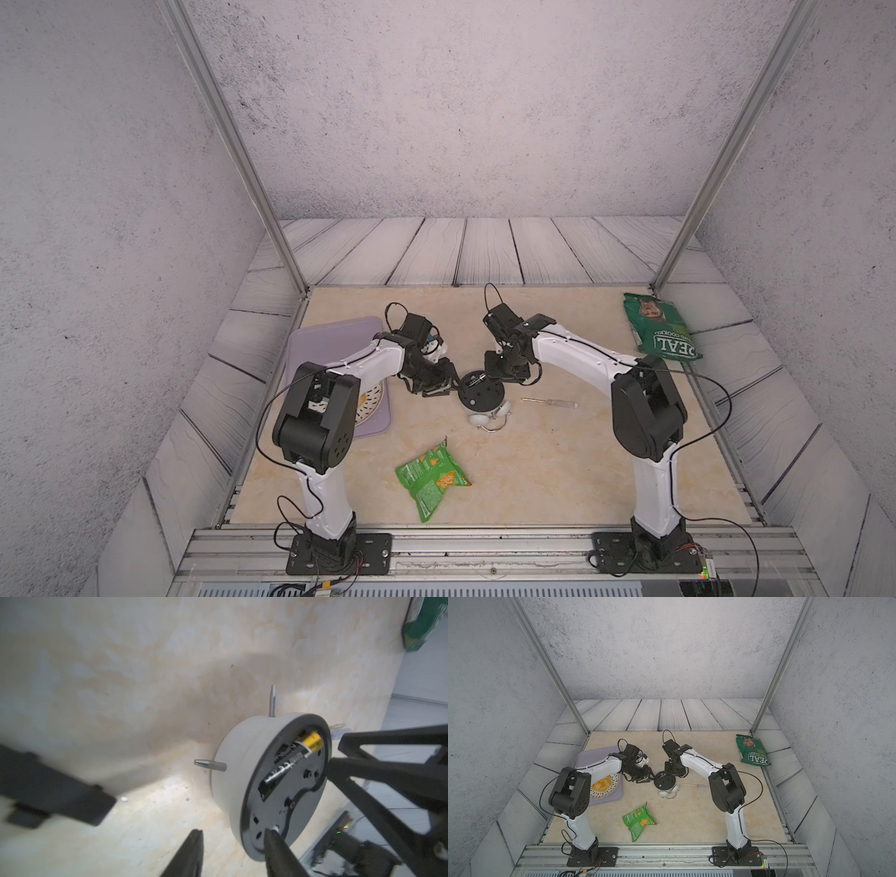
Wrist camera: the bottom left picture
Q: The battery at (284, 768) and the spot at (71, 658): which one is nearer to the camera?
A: The spot at (71, 658)
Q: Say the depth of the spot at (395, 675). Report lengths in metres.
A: Roughly 0.427 metres
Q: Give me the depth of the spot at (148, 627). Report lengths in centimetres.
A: Roughly 8.2 centimetres
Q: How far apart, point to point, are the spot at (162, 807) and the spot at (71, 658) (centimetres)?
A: Roughly 9.5 centimetres
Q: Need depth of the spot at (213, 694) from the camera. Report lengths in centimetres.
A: Roughly 11.6 centimetres
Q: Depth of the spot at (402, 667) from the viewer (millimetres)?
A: Roughly 440 millimetres
